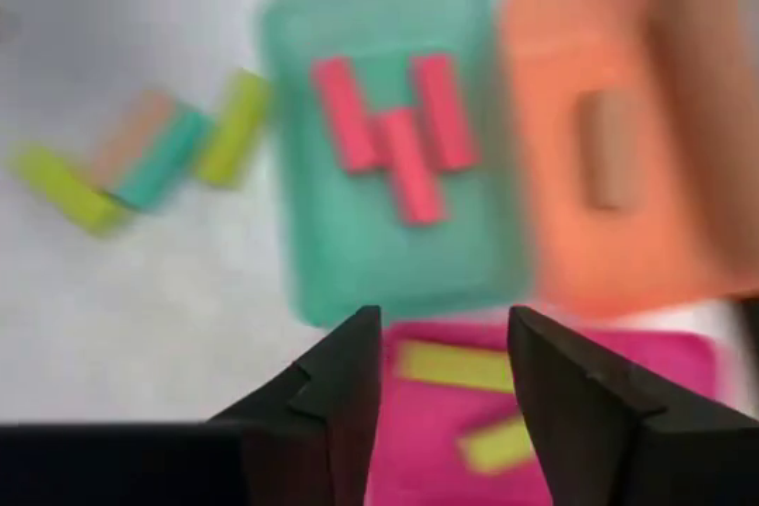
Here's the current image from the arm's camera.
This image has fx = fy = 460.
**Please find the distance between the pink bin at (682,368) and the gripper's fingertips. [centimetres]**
21.2cm.

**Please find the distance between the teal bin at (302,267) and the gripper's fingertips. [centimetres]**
18.8cm.

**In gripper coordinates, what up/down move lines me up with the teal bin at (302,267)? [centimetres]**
Down: 5.2cm.

